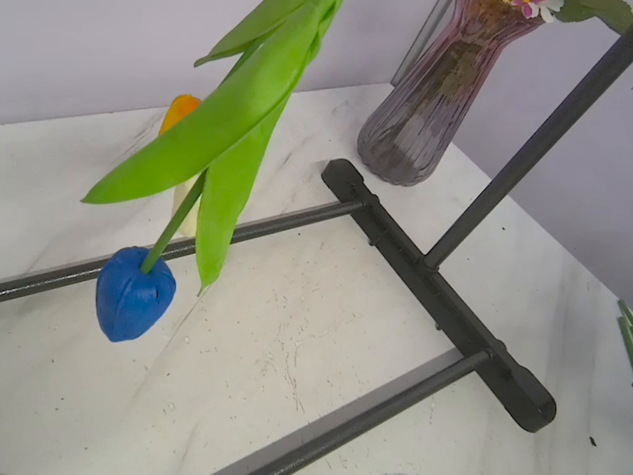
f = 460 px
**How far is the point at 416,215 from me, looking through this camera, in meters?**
~0.611 m.

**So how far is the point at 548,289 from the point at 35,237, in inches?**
~22.5 in.

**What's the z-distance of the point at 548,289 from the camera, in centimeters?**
~62.5 cm.

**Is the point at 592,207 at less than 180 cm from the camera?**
Yes.

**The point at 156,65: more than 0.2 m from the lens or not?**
Yes.

